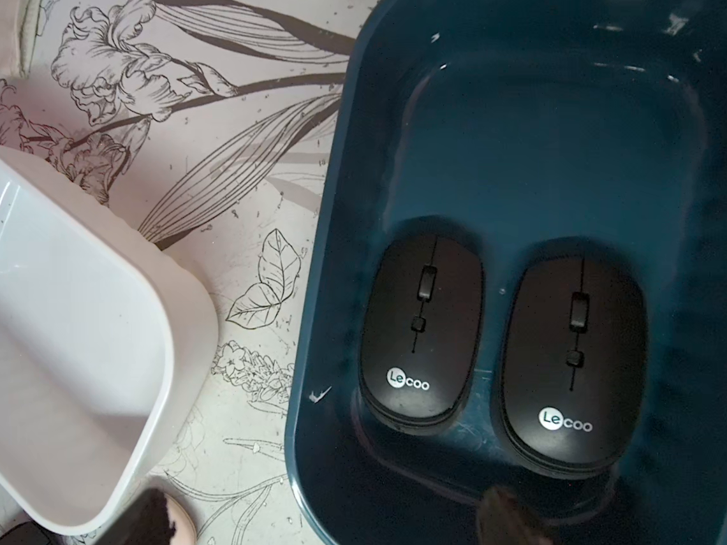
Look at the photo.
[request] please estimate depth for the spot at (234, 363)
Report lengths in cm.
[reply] Its depth is about 27.5 cm.
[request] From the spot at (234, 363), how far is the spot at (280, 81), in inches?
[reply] approx 6.6 in
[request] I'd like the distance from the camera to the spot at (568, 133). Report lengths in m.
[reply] Roughly 0.221 m from the viewpoint.
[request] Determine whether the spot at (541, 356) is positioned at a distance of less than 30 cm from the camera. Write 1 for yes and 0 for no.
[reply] 1
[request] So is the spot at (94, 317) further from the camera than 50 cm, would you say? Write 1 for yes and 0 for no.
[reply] 0
